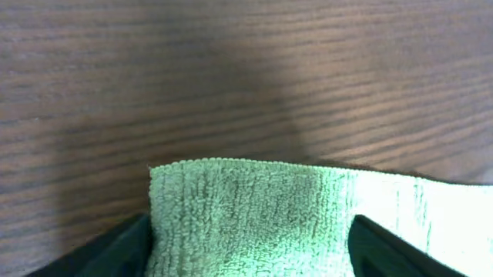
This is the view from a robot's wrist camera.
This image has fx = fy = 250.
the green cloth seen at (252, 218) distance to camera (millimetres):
111
